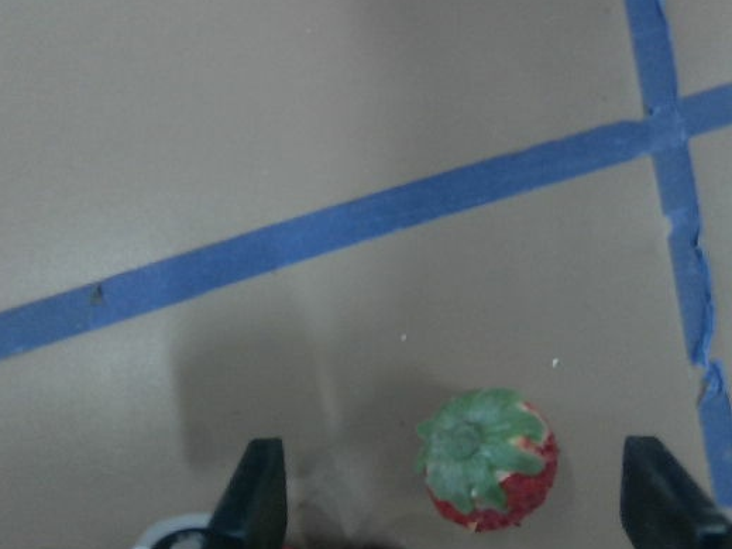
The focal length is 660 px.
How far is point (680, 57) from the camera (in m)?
0.157
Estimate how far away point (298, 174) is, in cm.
14.7
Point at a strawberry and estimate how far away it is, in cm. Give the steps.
Location: (487, 462)
Opposite edges: (457, 397), (519, 520)
Apparent size = √((519 − 457)² + (520 − 397)²) = 138 px
True size ≈ 3.0 cm
Distance = focal length × true size / apparent size = 660 × 3.0 / 138 = 14.3 cm
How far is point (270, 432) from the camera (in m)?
0.158
